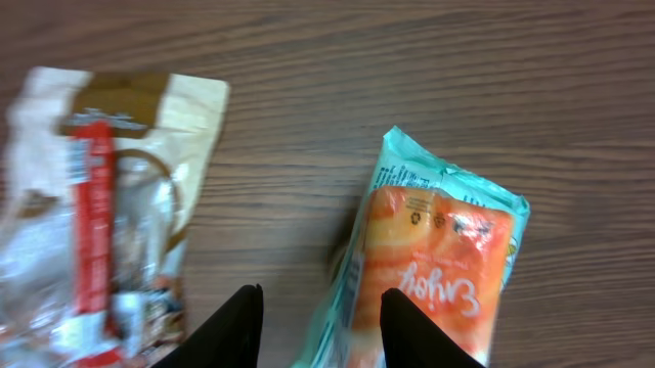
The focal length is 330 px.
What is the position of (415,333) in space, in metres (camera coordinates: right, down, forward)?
(0.018, 0.030, 0.066)

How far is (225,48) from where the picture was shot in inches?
10.71

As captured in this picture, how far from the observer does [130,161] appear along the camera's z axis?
0.759ft

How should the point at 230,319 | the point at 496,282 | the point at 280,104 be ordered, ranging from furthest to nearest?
the point at 280,104 > the point at 496,282 > the point at 230,319

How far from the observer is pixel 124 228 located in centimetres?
22.3

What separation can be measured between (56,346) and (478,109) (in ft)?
1.11

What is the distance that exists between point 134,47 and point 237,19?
0.09 meters

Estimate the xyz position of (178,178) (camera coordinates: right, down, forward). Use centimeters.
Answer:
(-10.6, -0.3, 24.1)

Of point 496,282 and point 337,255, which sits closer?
point 496,282

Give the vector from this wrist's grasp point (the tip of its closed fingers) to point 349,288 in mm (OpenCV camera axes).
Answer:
(10, 7, 36)

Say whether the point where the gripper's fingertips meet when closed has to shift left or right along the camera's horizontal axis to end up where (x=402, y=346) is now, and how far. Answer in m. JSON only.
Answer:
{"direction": "right", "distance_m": 0.017}

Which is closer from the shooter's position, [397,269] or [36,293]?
[397,269]

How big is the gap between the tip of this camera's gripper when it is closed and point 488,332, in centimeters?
6.5

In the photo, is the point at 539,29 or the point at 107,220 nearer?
the point at 107,220

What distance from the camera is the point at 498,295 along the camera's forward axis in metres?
0.12

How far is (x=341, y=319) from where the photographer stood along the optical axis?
0.13 metres

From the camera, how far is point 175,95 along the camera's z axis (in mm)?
253

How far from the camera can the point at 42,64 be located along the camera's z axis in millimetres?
268

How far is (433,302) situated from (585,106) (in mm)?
252

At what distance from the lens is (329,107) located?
0.872 feet

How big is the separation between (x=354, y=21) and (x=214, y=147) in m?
0.16

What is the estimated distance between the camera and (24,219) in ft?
0.78

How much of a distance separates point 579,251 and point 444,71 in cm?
17.5

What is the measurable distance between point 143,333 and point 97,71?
20.8 cm

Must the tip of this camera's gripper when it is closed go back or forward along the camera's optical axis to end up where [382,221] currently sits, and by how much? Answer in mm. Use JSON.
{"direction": "forward", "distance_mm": 29}

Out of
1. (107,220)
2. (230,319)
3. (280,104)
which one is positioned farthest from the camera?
(280,104)

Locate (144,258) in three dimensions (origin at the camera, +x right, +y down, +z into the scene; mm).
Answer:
(-123, 52, 225)
